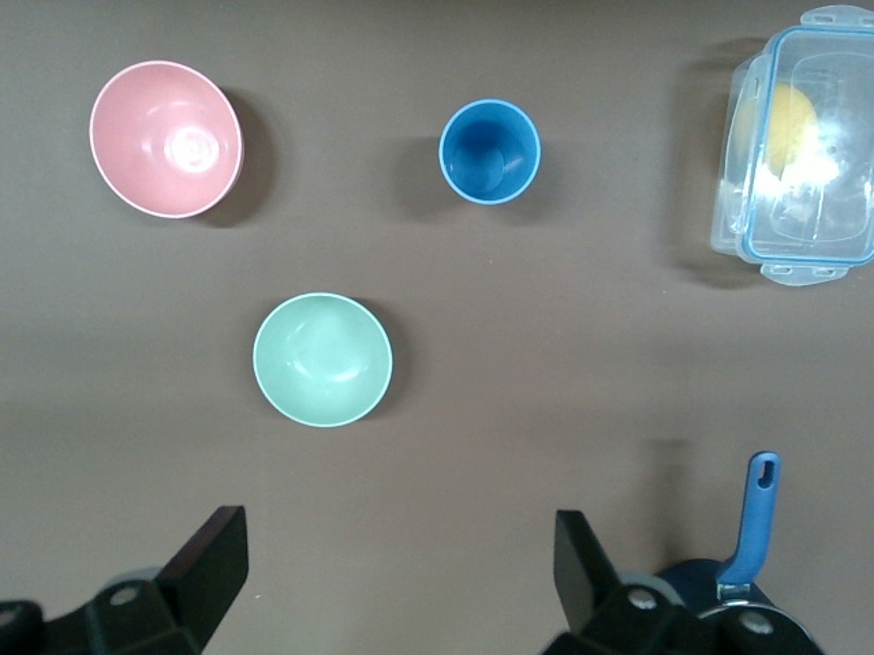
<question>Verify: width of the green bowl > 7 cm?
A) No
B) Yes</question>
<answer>B</answer>
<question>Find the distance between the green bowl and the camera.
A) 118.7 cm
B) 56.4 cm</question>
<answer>B</answer>
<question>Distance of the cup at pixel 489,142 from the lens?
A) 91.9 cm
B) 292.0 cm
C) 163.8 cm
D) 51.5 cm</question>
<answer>D</answer>
